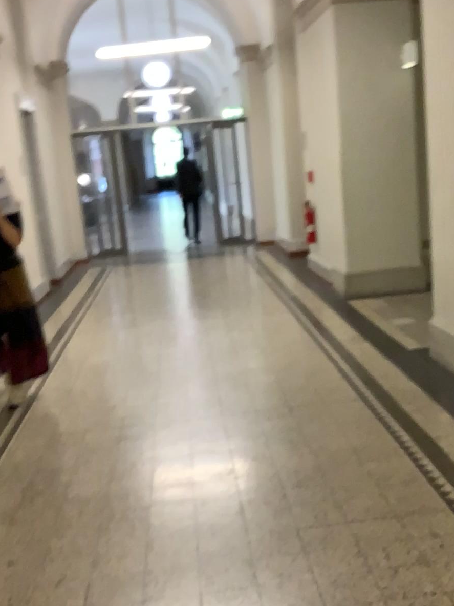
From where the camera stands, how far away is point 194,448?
434 centimetres

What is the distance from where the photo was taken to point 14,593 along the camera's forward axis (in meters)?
2.97

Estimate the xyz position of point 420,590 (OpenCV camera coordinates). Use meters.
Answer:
(0.65, 0.96, 2.72)

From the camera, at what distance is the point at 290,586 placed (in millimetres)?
2828

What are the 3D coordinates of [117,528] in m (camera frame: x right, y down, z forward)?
(-0.46, 0.95, 3.45)

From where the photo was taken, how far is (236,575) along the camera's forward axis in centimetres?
295

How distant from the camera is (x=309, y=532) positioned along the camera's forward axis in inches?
127

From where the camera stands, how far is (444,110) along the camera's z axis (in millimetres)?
4916

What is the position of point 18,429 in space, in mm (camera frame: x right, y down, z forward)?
(-1261, 761, 4997)

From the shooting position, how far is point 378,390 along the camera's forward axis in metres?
4.94

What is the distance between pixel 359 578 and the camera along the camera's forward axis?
2.84m

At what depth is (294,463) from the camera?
3994 mm
